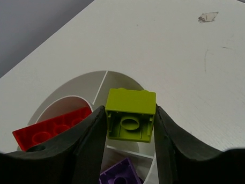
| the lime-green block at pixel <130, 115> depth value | 13.4 centimetres. |
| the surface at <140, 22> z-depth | 38.2 centimetres. |
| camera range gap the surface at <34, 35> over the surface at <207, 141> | 28.6 centimetres. |
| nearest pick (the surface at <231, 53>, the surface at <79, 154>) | The surface at <79, 154>. |
